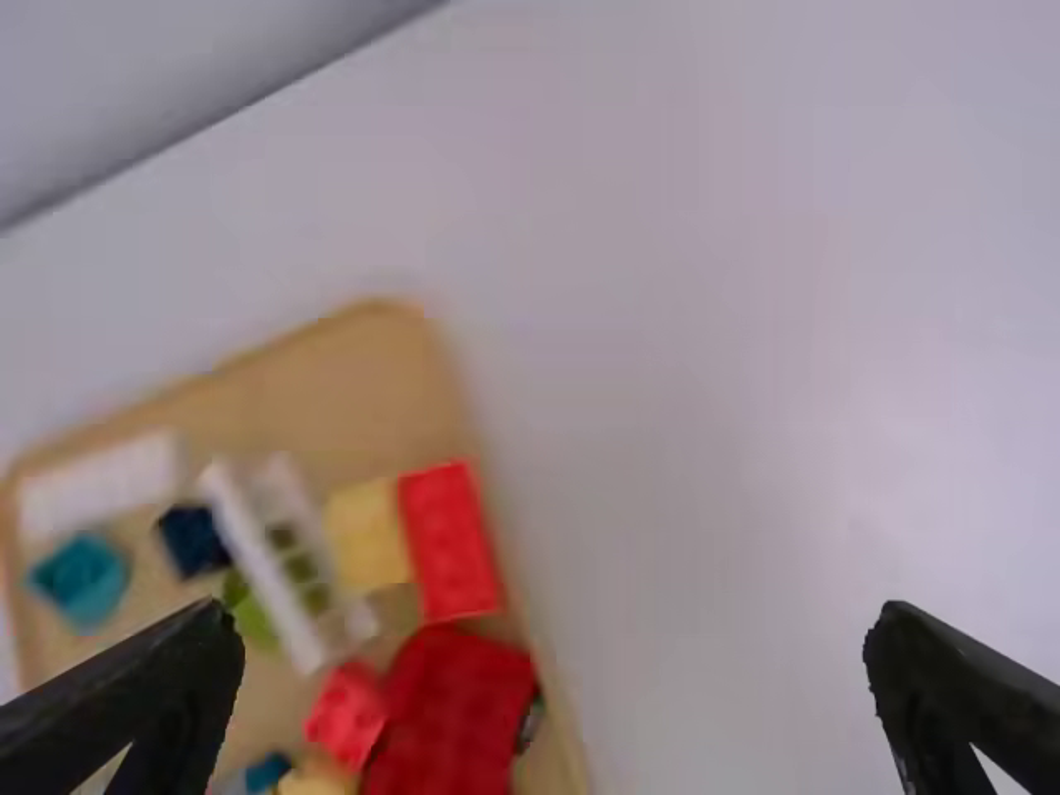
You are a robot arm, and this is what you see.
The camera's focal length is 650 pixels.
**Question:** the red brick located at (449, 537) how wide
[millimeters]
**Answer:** 35 millimeters

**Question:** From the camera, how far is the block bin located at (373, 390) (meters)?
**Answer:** 0.301 meters

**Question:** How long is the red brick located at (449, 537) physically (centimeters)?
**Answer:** 6.4 centimeters

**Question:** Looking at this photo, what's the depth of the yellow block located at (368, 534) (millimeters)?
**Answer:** 275 millimeters

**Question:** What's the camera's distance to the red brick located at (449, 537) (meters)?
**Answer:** 0.272 meters

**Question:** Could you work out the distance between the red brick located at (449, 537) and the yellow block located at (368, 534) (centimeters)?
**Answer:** 3.5 centimeters

